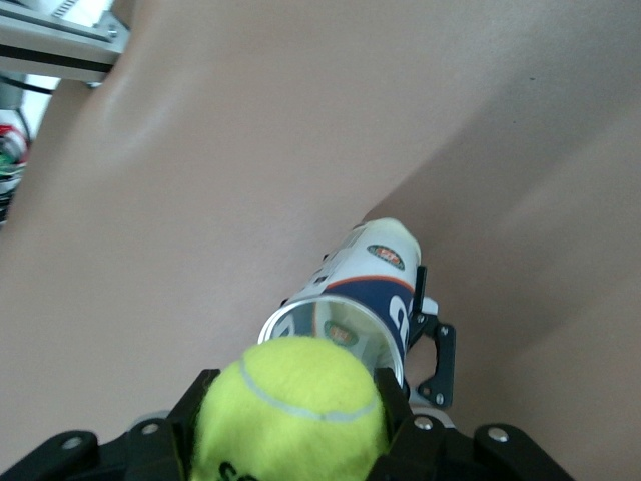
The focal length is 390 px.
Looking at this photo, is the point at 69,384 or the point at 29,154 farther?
the point at 69,384

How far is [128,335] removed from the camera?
0.48m

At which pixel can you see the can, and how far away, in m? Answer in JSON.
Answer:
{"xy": [351, 300], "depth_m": 0.173}

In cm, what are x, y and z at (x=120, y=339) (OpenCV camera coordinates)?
(-25.7, 12.3, 48.9)

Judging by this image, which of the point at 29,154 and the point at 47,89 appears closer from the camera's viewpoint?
the point at 47,89

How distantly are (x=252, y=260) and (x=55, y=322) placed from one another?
1.027 ft

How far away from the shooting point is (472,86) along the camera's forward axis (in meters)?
0.32

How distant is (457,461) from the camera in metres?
0.10

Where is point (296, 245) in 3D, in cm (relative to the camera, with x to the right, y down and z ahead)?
(-2.6, 0.3, 39.3)

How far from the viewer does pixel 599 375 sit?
35.8cm

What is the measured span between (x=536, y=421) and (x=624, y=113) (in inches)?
11.60

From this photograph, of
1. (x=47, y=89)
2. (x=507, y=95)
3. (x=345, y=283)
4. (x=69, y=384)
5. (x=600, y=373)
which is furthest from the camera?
(x=69, y=384)

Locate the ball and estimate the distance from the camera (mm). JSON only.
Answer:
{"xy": [289, 407], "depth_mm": 116}

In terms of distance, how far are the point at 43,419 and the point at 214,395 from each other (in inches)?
24.57

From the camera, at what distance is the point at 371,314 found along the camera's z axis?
171mm

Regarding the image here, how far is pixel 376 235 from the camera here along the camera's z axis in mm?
280

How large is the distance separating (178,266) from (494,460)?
39.9cm

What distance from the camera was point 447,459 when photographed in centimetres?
10.1

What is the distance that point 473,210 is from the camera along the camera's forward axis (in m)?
0.35
